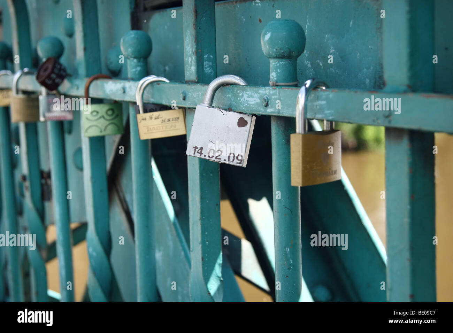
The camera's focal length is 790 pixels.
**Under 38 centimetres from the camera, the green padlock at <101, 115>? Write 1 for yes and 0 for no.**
0

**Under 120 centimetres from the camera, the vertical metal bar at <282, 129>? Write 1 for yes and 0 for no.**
1

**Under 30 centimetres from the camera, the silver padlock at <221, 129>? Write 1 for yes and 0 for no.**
0

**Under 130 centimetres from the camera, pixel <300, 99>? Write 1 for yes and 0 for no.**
1

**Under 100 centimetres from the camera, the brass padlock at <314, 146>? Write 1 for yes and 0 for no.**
1

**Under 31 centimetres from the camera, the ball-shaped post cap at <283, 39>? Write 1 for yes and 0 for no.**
0

